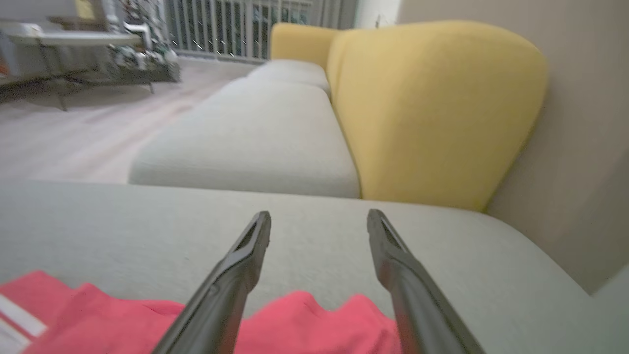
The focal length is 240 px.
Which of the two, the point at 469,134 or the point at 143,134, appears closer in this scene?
the point at 469,134

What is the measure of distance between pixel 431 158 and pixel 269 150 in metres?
0.375

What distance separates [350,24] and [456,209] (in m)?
3.436

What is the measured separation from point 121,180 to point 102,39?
1.321 meters

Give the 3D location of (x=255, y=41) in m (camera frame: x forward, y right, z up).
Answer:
(3.437, -0.857, 2.235)

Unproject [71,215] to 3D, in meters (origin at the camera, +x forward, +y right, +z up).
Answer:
(0.313, -0.326, -0.025)

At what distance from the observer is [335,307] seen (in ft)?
0.807

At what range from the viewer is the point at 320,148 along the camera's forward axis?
2.187ft

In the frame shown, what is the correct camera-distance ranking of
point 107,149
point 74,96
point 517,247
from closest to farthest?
point 517,247 < point 107,149 < point 74,96

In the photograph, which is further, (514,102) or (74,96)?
(74,96)

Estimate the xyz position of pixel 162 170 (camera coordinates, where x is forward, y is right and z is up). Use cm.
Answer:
(53.4, -33.9, 5.8)

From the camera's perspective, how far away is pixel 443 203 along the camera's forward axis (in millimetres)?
582

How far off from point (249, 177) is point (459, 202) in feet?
1.650

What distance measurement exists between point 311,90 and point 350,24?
97.78 inches

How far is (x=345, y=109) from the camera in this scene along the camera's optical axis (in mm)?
1043

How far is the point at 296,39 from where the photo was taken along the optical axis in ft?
8.010

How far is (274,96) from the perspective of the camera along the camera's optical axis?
1037 mm

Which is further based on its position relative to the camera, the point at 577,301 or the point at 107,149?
the point at 107,149

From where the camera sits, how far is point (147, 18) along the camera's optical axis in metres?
2.255

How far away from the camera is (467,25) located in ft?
1.447

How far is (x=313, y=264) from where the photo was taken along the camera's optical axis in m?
0.289

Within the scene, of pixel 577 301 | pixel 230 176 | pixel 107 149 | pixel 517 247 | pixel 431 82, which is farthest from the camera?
pixel 107 149

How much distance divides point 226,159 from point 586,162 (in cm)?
69.1
